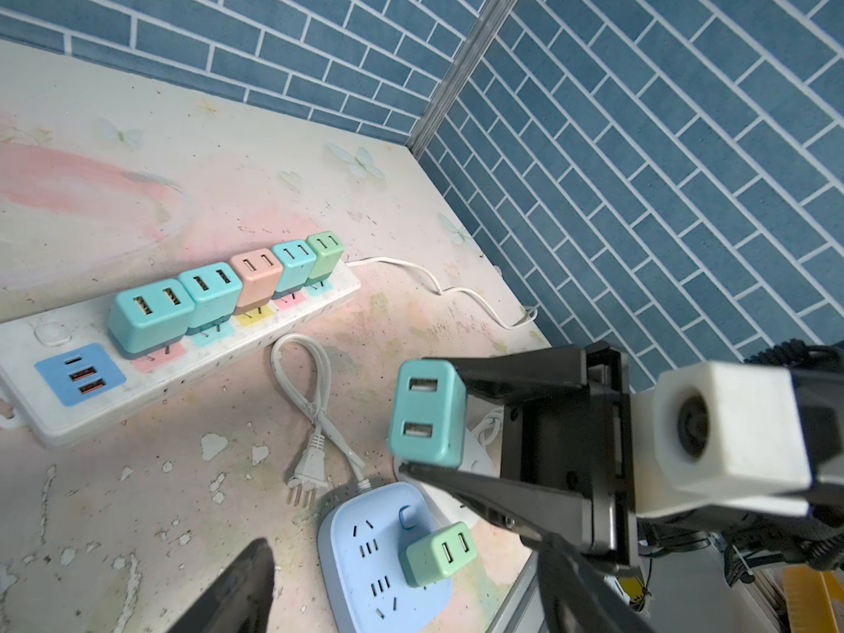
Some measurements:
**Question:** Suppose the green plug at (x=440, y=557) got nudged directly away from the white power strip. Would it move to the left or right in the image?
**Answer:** Right

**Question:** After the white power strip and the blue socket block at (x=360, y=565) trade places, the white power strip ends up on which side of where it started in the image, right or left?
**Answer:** Right

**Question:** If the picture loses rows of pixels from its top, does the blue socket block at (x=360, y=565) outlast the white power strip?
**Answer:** Yes

